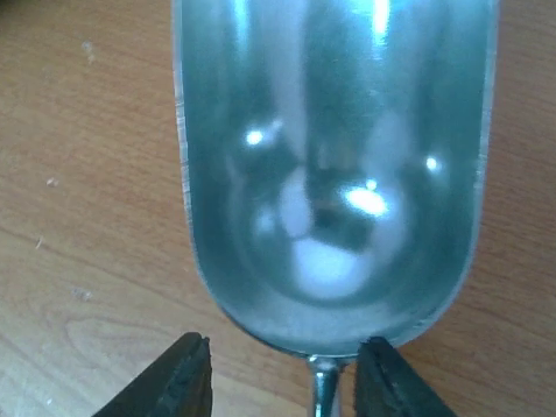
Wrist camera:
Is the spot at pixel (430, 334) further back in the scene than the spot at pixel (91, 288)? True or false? false
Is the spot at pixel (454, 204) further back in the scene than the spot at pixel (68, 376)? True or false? false
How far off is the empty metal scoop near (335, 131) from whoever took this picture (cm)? 11.6 cm
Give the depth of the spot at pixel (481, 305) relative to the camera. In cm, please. 11.7 cm
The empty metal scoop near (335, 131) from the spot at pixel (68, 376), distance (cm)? 10.8 cm
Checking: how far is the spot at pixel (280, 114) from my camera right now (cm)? 11.8 cm
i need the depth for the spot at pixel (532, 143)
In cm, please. 12.0 cm
